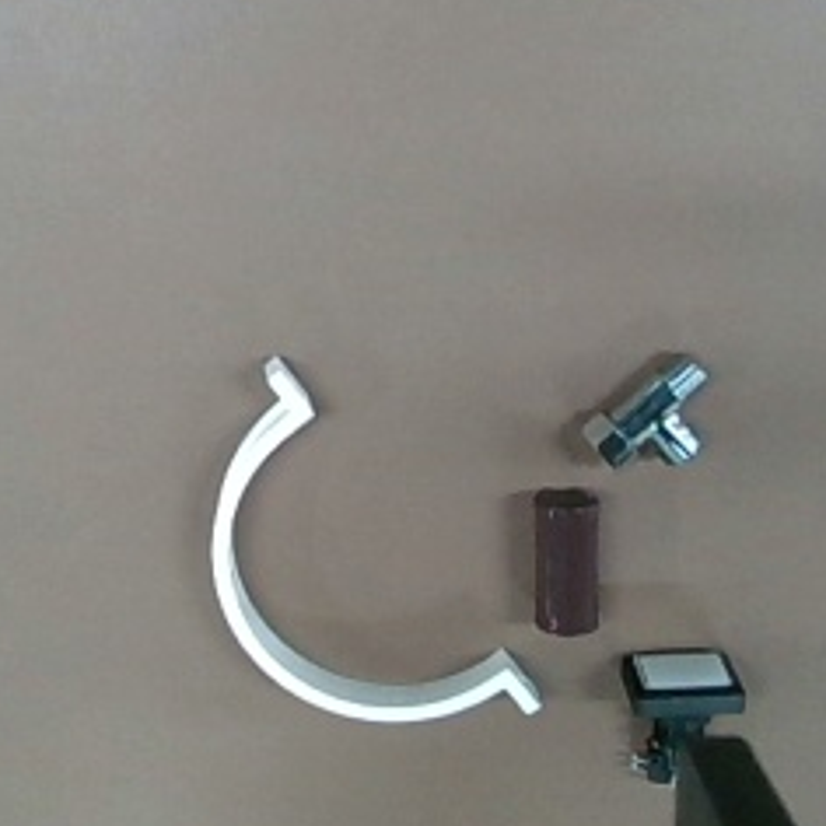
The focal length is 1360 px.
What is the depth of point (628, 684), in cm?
62.6
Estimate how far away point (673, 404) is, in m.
0.598
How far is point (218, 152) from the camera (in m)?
0.591
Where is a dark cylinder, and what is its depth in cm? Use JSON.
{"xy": [565, 509], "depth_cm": 60.3}
